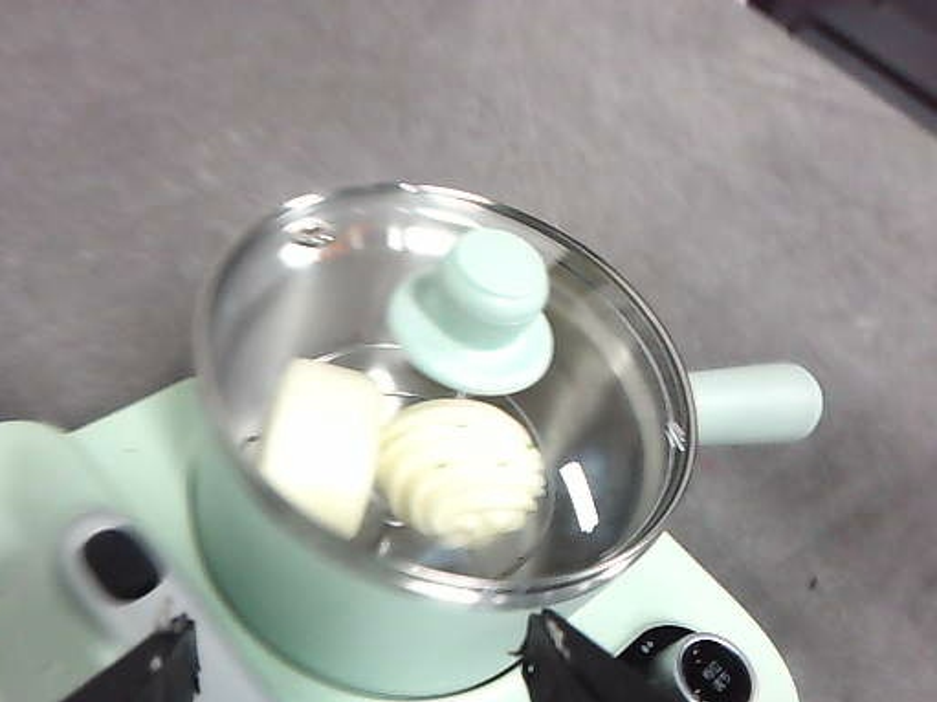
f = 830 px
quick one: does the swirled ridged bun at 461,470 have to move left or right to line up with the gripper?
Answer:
left
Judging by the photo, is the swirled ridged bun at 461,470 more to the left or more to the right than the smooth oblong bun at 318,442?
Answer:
right
